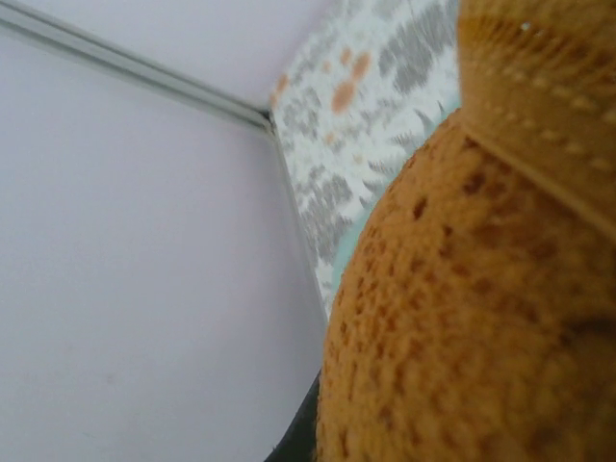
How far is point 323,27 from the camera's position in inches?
21.92

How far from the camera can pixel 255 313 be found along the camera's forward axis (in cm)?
45.9

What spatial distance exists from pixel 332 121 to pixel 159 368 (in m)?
0.322

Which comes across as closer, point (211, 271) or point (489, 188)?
point (489, 188)

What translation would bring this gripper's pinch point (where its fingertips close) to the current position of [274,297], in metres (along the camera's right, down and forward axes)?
(-0.048, 0.043, 0.392)

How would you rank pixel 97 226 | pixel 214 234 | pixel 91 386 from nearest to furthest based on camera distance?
pixel 91 386, pixel 97 226, pixel 214 234

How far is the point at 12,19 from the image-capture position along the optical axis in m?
0.488

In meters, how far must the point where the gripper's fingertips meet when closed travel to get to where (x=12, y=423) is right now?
0.304

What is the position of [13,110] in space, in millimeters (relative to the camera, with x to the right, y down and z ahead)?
(-289, -119, 437)

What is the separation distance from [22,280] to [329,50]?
0.415 m

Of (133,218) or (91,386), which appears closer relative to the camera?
(91,386)

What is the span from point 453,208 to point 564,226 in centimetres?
1.5

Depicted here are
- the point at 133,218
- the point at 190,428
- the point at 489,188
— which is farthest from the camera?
the point at 133,218

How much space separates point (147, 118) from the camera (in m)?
0.541

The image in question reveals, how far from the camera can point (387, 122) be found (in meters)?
0.423

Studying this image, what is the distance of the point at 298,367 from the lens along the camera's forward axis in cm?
44.7

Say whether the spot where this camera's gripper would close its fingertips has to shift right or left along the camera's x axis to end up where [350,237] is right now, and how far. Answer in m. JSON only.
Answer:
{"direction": "right", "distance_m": 0.034}

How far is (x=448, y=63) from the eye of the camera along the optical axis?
373 millimetres

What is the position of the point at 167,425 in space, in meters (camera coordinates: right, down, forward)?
(-0.112, 0.157, 0.347)

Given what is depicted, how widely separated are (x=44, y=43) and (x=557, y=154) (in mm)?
607

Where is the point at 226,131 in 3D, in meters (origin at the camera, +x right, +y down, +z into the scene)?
(-0.117, -0.146, 0.622)

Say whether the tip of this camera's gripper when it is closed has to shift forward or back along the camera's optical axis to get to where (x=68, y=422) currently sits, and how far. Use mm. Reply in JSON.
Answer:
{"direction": "forward", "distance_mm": 218}

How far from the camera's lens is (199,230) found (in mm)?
484

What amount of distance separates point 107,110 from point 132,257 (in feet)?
0.661

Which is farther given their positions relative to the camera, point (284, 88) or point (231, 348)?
point (284, 88)

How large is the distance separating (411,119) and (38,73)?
0.409 metres

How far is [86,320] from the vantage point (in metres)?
0.359
